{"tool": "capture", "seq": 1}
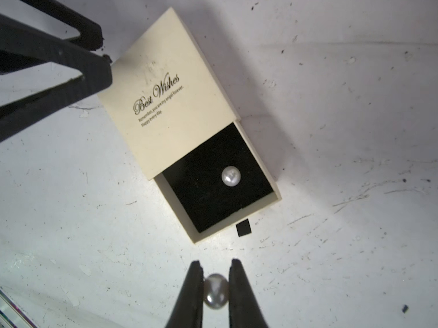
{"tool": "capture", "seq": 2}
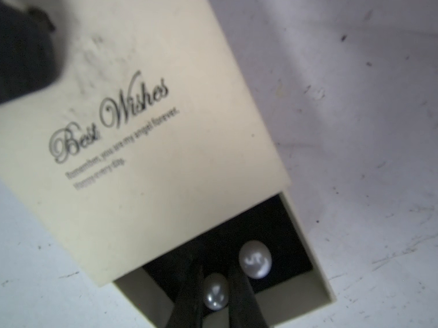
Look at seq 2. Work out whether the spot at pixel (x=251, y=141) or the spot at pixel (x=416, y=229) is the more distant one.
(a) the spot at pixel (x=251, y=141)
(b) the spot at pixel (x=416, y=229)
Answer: b
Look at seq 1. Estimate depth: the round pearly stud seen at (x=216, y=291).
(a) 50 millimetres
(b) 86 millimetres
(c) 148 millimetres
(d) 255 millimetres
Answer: b
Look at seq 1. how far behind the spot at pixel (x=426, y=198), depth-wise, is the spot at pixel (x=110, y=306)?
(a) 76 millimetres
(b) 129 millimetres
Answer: a
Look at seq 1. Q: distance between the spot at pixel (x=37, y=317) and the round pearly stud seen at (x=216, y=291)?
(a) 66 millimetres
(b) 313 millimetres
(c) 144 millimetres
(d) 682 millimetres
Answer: b
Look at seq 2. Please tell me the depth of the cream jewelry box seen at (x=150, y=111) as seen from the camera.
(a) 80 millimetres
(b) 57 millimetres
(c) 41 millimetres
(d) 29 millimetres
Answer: b
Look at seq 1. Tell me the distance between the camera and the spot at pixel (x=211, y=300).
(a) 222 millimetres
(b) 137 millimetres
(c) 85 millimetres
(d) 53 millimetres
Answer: c
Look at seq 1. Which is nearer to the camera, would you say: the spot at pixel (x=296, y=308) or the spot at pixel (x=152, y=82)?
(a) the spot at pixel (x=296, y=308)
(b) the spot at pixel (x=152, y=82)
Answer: b
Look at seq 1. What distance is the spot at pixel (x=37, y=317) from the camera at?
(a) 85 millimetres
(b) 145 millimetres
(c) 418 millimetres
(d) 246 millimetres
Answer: d
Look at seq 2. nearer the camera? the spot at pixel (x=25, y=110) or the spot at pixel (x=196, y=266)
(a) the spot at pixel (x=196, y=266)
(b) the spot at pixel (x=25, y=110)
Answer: b
